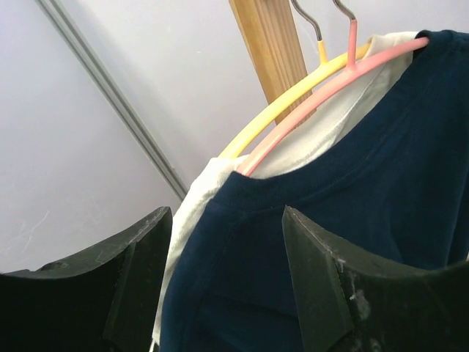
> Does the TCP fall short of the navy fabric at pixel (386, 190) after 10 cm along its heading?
no
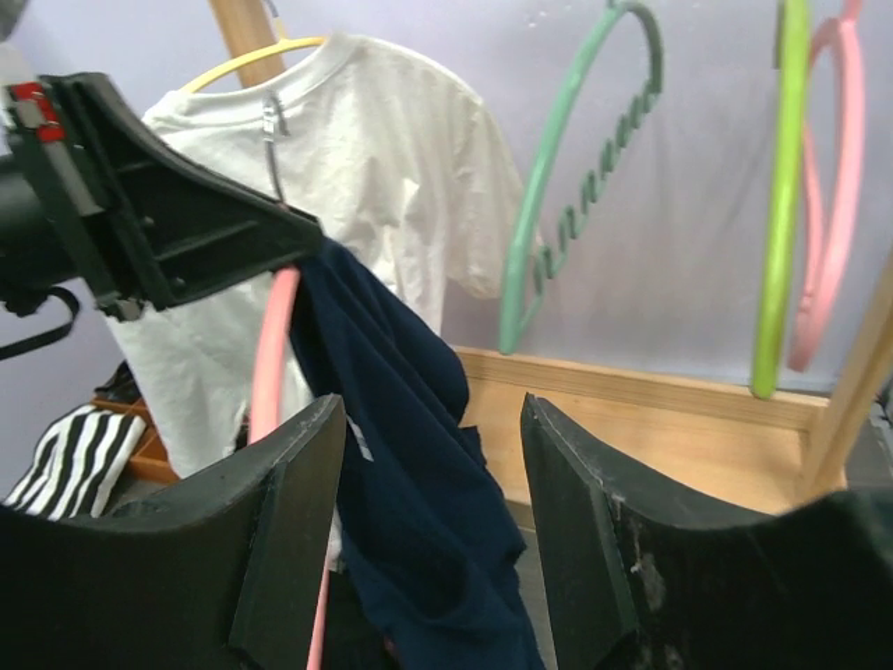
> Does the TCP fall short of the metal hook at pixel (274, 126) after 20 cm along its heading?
yes
